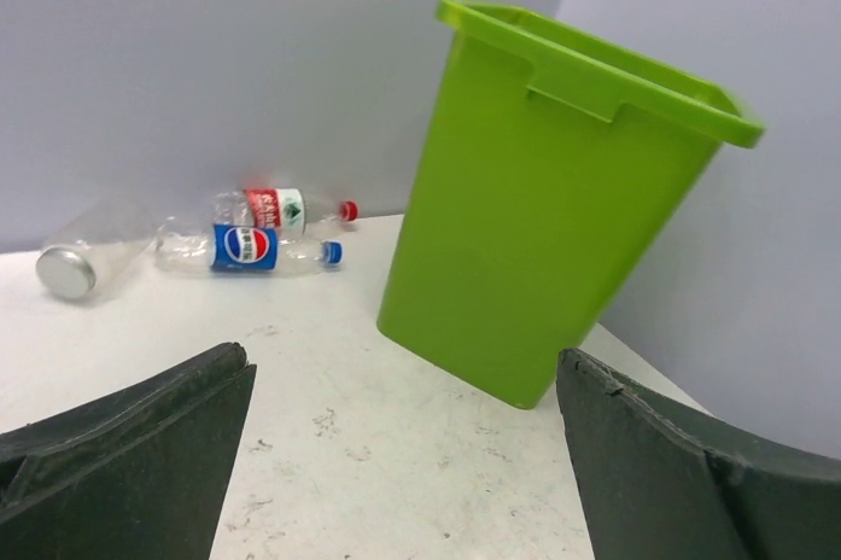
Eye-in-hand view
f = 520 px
greater camera distance (the blue Pepsi label, the silver cap): the blue Pepsi label
the blue Pepsi label physical width: 74 mm
distance from the blue Pepsi label seen at 245,244 to the bin seen at 579,132: 412 mm
